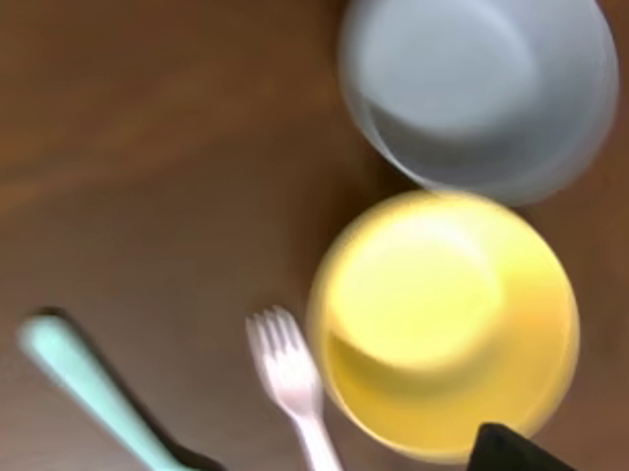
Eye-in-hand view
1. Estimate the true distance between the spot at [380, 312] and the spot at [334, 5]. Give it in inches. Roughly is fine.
6 in.
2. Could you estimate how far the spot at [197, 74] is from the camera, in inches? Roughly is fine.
13 in.
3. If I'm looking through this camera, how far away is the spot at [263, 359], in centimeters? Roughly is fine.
35 cm.
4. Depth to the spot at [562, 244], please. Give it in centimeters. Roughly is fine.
37 cm.
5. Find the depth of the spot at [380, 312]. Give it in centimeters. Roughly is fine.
35 cm.
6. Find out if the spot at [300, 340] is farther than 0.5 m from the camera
No.
